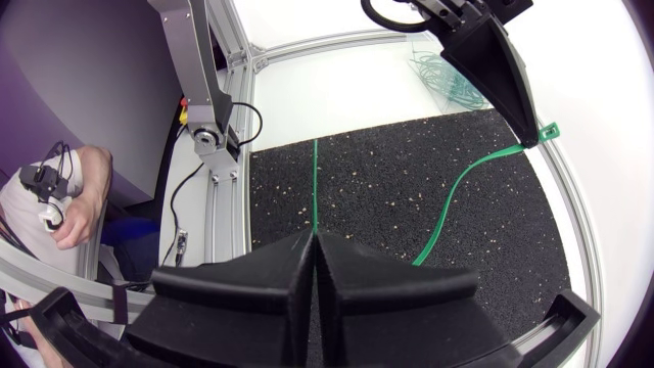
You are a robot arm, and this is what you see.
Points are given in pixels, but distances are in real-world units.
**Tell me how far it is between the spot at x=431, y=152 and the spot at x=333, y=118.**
I'd say 8.5in.

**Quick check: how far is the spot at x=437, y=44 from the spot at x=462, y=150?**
That's roughly 8.6in.

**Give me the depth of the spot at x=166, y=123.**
The depth is 60.8in.

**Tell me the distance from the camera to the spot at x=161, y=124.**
It's 58.7in away.

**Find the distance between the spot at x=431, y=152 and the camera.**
That's 15.7in.

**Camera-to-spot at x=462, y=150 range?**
Looks like 15.3in.

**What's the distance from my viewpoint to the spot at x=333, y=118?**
19.1in or so.

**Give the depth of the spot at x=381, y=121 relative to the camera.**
It's 18.3in away.

